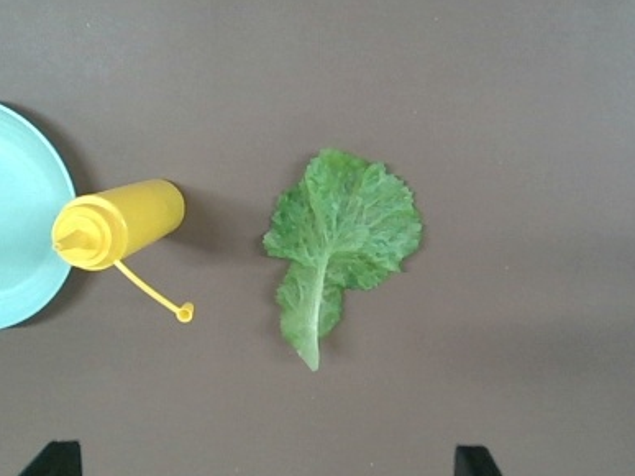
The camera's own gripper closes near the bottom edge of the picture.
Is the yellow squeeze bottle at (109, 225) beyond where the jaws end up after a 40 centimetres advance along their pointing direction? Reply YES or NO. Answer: NO.
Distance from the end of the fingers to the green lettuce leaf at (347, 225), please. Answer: The fingertips are 35.1 centimetres from the green lettuce leaf at (347, 225).
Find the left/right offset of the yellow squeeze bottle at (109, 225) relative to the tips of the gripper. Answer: Something like 11.3 centimetres to the left.
